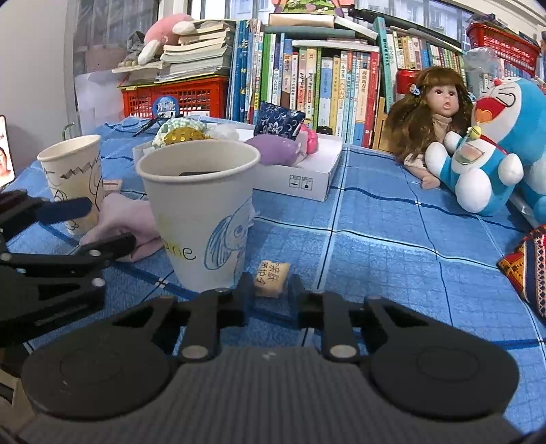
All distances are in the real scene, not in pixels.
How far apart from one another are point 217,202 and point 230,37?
0.583m

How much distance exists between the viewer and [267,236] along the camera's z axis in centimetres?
22.4

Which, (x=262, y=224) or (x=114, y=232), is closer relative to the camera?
(x=114, y=232)

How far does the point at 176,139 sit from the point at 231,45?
1.203ft

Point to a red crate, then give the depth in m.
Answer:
(177,93), 0.592 m

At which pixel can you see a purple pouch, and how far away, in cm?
(273, 150), 28.0 cm

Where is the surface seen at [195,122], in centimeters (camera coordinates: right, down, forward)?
(-12.6, -16.1, 39.9)

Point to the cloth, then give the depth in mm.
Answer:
(119, 218), 173 mm

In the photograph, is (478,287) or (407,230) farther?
(407,230)

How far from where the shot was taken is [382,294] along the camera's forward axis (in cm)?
16.7

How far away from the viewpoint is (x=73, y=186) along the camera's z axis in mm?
184

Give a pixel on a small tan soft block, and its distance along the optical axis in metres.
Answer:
(271, 278), 0.160 metres

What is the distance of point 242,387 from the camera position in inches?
1.75

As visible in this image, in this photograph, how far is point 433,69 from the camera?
0.339m

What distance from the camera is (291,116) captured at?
1.051ft

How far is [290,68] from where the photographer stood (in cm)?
52.5

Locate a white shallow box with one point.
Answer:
[307,178]

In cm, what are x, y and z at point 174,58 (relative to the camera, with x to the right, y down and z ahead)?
(-24.6, -40.9, 53.3)

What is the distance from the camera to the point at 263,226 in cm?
23.5

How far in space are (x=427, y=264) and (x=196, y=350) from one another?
0.211 meters

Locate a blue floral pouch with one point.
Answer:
[278, 119]

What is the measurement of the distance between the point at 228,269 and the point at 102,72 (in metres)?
0.773

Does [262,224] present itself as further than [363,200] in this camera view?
No
